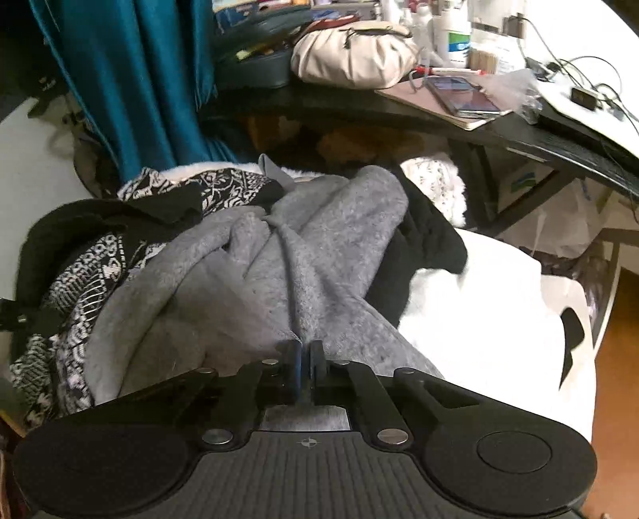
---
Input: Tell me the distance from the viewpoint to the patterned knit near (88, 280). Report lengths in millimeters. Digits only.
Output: 231
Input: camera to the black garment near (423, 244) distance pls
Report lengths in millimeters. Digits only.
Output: 288
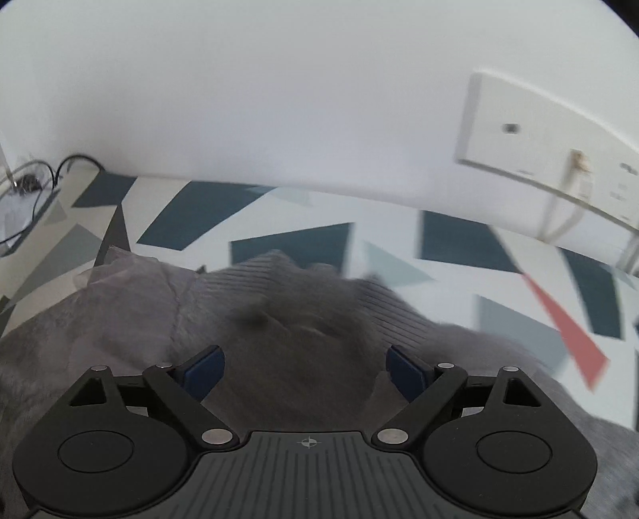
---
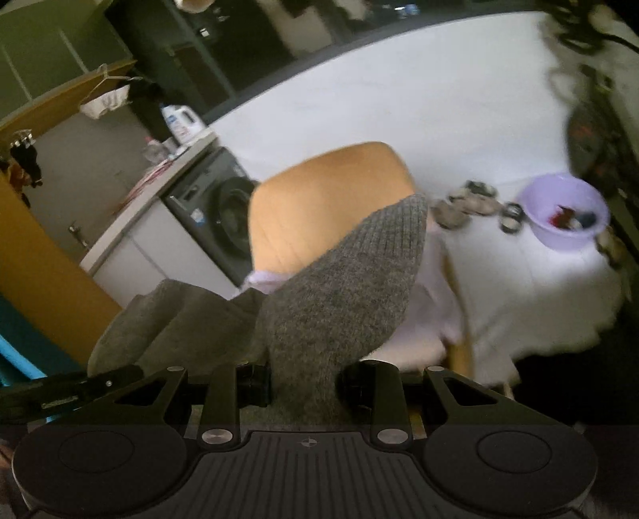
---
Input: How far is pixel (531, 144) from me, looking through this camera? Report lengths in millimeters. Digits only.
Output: 1195
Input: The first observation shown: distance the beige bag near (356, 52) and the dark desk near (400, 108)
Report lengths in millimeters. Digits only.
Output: 117
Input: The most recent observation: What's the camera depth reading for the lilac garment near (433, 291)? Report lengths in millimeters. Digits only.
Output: 411
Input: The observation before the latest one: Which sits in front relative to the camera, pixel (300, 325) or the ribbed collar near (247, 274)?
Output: pixel (300, 325)
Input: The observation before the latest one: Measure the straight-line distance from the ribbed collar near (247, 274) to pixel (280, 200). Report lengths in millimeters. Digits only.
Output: 115
